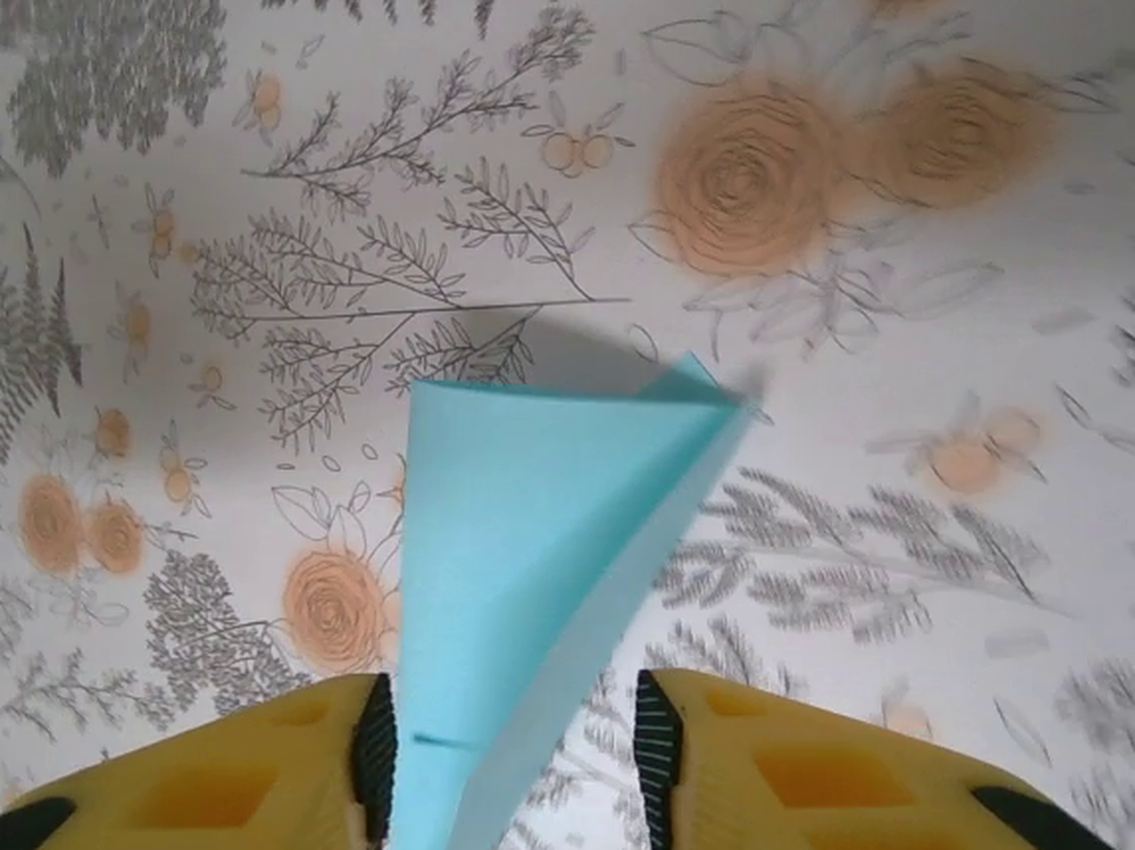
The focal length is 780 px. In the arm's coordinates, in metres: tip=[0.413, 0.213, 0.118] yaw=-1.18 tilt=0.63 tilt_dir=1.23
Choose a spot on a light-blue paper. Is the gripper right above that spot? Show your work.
Light-blue paper: at (551, 502)
Where the gripper would land: (720, 544)
Error right in the picture ≈ -0.038 m
Error up in the picture ≈ 0.011 m
Picture right, in the arm's axes = (cos(yaw), sin(yaw)) = (cos(-1.18), sin(-1.18)) = (0.381, -0.925)
Picture up, in the arm's axes = (-sin(yaw), cos(yaw)) = (0.925, 0.381)
Move = error right × picture right + error up × picture up = -0.038 × (0.381, -0.925) + 0.011 × (0.925, 0.381) = (-0.004, 0.039) m
New position = tip + move = (0.413, 0.213) + (-0.004, 0.039) = (0.409, 0.252) m
Length of the move = √((-0.004)² + 0.039²) = 0.039 m
Lined up (within 0.02 m)? 0.039 ≥ 0.02, so no
